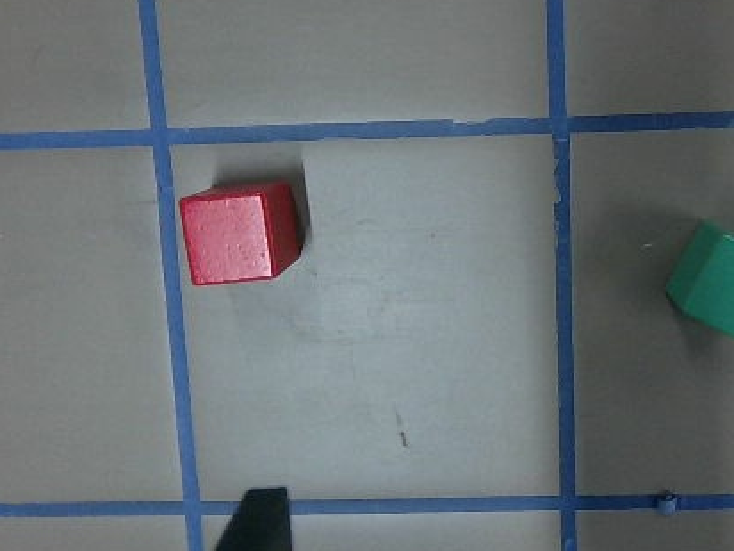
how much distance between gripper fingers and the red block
310 millimeters
